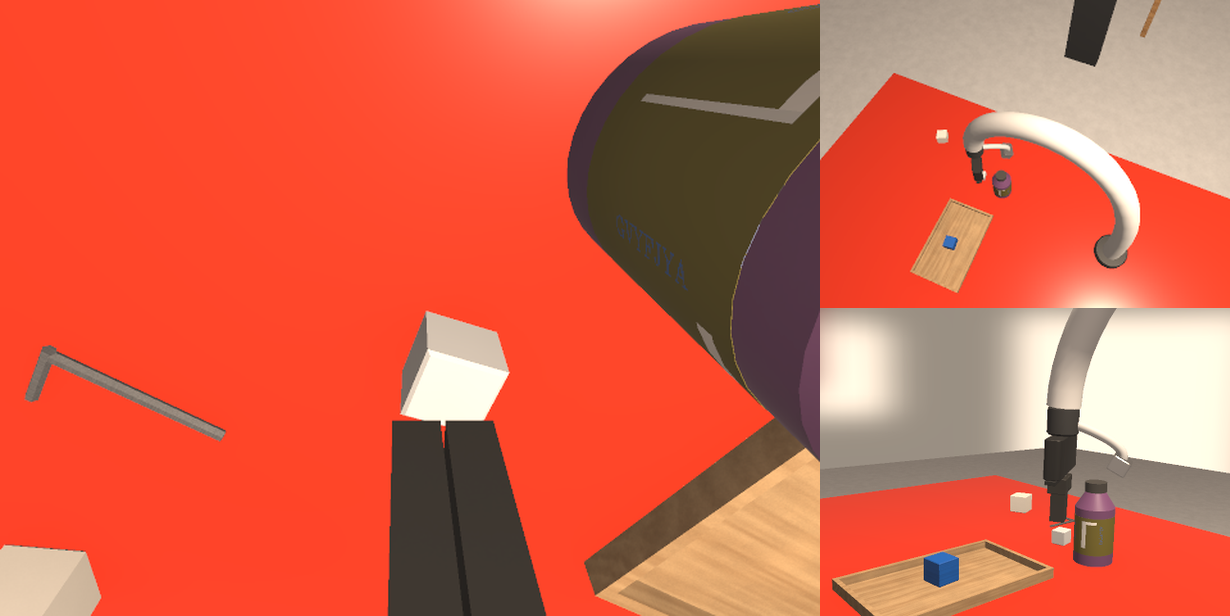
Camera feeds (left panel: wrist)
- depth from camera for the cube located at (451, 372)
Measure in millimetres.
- Approximately 112 mm
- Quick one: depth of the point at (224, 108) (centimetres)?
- Approximately 10.4 cm
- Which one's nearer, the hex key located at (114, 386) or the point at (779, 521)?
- The hex key located at (114, 386)
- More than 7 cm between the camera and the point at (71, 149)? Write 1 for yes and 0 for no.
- 1
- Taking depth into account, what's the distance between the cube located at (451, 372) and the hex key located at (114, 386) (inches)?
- Approximately 4.1 in
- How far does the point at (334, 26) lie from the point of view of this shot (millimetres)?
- Approximately 96 mm
